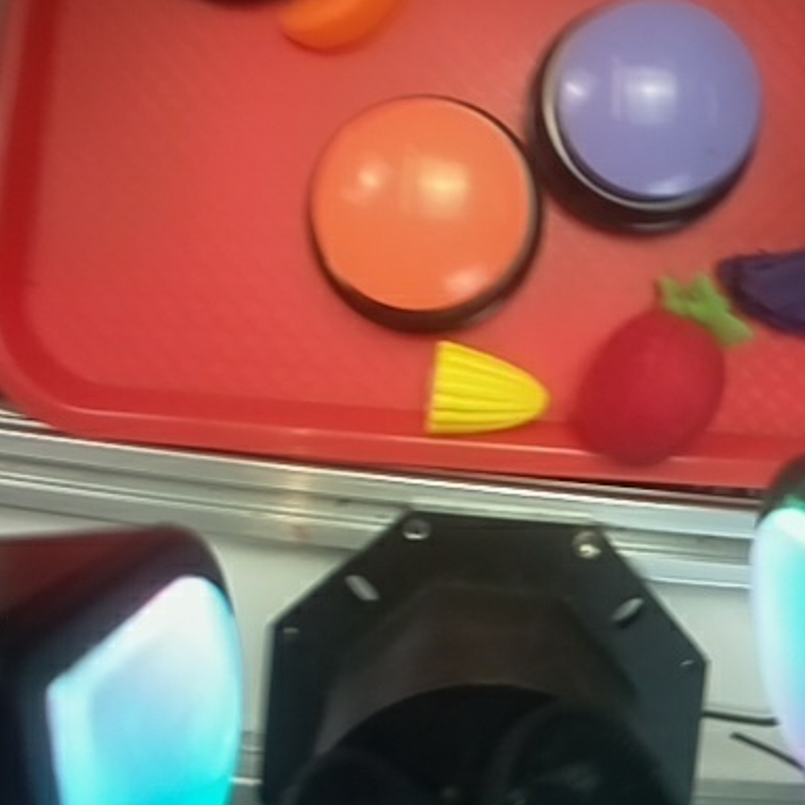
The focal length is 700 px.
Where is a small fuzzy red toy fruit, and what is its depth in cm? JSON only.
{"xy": [654, 383], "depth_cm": 23.0}
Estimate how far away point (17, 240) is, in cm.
25.2
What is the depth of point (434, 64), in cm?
26.8
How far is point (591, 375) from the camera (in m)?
0.250
